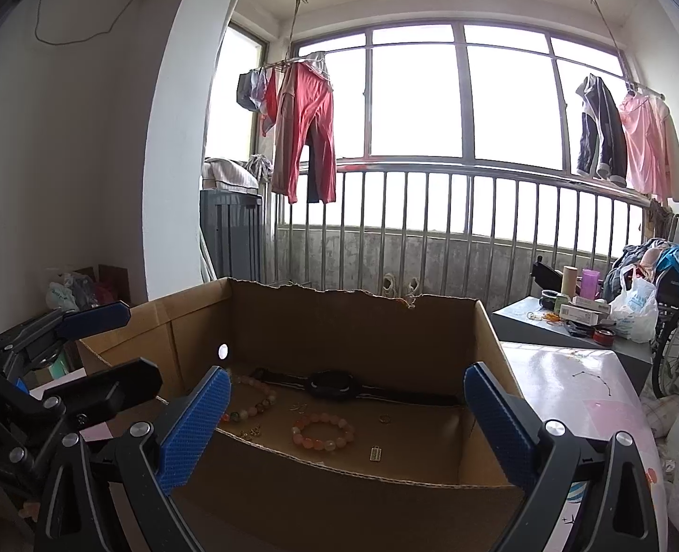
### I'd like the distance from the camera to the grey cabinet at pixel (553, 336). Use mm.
634 mm

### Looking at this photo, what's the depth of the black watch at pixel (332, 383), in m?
0.323 m

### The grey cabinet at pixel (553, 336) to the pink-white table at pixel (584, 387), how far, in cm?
47.6 cm

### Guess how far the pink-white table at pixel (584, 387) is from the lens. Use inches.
9.9 in

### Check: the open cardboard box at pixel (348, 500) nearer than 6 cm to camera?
no

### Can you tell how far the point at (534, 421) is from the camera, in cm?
7.1 cm

